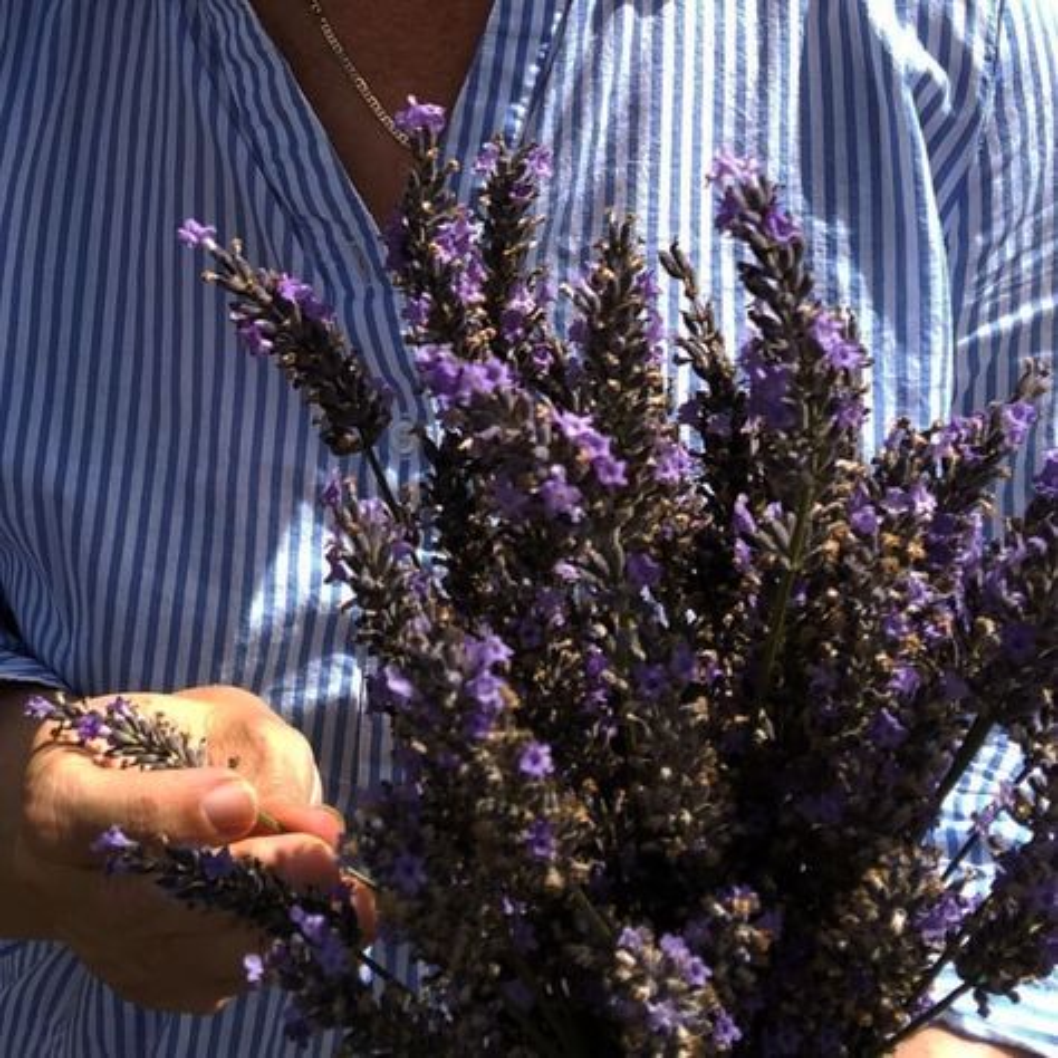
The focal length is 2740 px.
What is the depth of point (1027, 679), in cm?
69.6
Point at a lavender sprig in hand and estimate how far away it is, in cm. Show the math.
Location: (119, 733)
Endpoints: (25, 706), (204, 757)
Span in the image = √((204 − 25)² + (757 − 706)²) = 186 px
True span ≈ 5.2 cm
Distance = focal length × true span / span in the image = 2740 × 5.2 / 186 = 76.6 cm
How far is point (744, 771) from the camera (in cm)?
73.0
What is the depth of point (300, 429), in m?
1.079
